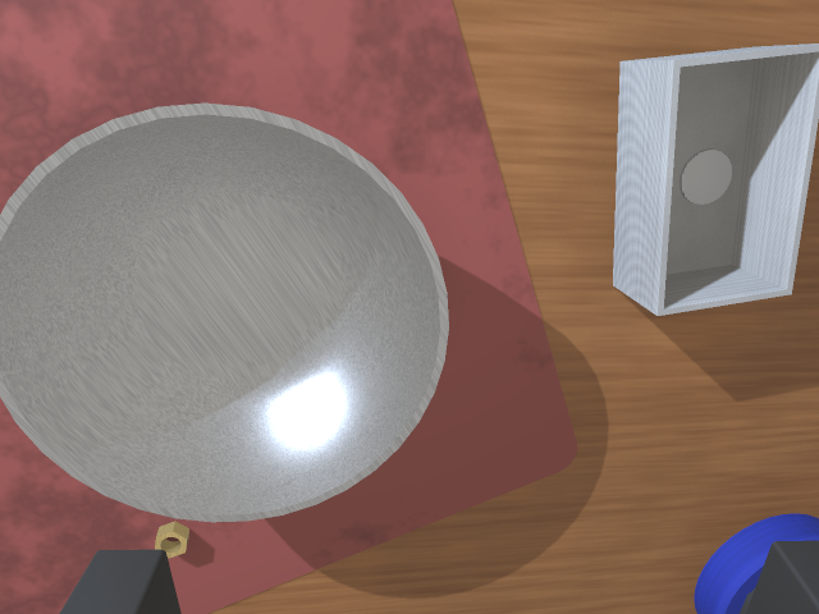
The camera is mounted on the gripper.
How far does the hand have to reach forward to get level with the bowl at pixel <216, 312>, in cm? 14.6 cm
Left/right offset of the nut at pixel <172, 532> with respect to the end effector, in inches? 4.3 in to the left
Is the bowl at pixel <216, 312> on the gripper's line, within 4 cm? no
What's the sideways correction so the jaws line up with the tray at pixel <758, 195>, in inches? 5.3 in to the right
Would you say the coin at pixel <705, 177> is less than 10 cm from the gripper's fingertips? no
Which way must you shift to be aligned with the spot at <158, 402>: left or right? left
